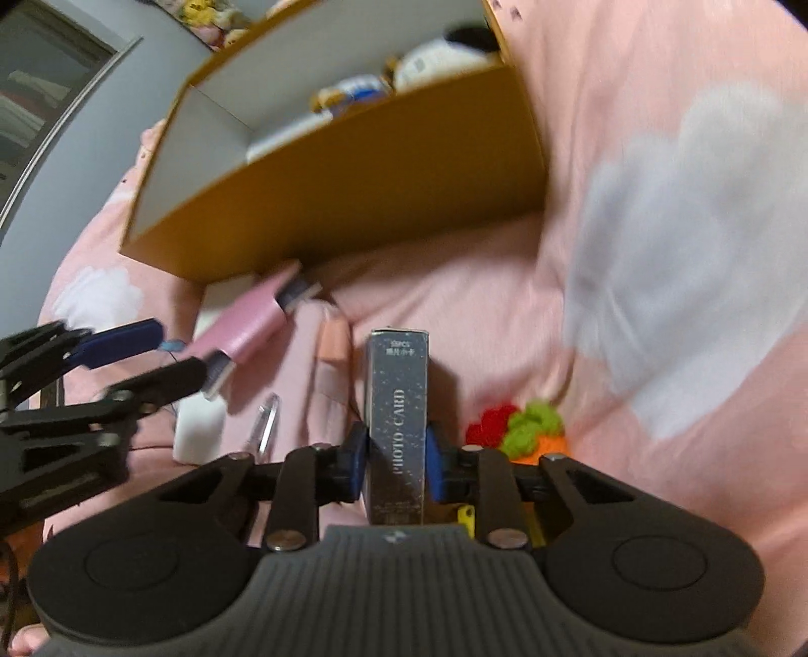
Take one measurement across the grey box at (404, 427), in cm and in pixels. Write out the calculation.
Real span ≈ 1.8 cm
Edges: (368, 426), (425, 428)
Apparent span = √((425 − 368)² + (428 − 426)²) = 57 px
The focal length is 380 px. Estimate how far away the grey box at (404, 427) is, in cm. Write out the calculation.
Distance from the camera = focal length × real span / apparent span = 380 × 1.8 / 57 = 12.0 cm
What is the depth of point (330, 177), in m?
0.170
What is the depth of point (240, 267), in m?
0.258
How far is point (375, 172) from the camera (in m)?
0.167
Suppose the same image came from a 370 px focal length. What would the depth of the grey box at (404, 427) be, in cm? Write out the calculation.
Distance from the camera = focal length × real span / apparent span = 370 × 1.8 / 57 = 11.7 cm
